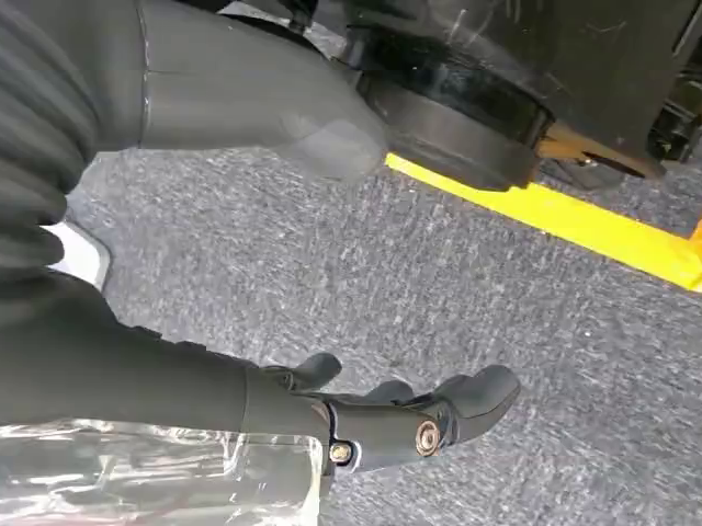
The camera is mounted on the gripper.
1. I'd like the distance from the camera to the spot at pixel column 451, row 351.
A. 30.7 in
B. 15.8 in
A. 30.7 in
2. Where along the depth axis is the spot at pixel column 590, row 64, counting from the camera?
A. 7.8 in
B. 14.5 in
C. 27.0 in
A. 7.8 in
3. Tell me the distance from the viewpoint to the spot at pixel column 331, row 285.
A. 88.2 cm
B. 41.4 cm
A. 88.2 cm
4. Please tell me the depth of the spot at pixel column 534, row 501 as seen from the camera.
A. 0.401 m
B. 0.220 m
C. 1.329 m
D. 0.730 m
D. 0.730 m
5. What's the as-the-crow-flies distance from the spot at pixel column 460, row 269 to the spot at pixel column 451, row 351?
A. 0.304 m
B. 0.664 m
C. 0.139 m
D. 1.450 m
C. 0.139 m
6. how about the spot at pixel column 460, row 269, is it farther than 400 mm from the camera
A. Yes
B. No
A. Yes
